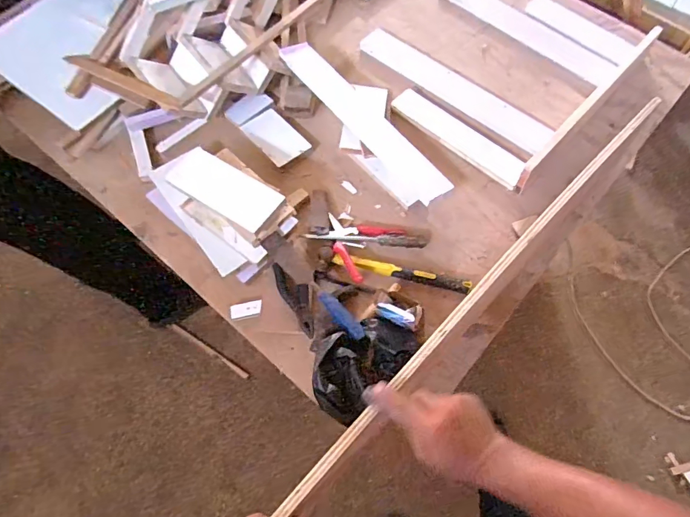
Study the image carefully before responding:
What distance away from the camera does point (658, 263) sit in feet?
5.096

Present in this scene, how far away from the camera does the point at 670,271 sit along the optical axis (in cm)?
151.2

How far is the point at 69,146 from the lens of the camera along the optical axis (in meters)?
1.030

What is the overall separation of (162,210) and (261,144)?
236mm

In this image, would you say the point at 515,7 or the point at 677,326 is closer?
the point at 515,7

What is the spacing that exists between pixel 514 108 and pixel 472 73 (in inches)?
5.93

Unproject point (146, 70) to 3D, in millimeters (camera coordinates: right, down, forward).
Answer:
(-377, -366, 933)

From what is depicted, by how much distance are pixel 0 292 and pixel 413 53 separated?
1.106 meters

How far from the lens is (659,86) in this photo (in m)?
0.972

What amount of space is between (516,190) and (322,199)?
395 millimetres

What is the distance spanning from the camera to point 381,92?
1.012 m

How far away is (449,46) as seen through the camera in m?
1.064

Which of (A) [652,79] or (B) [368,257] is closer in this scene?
(B) [368,257]

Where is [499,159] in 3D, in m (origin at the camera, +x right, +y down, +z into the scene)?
(0.323, -0.205, 0.884)

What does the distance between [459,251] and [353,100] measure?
0.427 m

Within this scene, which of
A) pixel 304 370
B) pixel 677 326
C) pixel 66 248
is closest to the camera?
pixel 304 370

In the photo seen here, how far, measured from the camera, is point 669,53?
95.1 cm

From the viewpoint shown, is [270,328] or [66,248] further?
[66,248]

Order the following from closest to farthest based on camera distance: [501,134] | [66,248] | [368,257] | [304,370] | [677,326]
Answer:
[304,370] → [368,257] → [501,134] → [66,248] → [677,326]

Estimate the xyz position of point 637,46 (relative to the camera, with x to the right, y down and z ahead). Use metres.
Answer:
(0.679, -0.494, 0.944)

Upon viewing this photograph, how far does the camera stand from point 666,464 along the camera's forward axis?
4.139ft

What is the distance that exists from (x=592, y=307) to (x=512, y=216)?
931 mm

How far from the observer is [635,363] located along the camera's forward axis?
1.427 metres
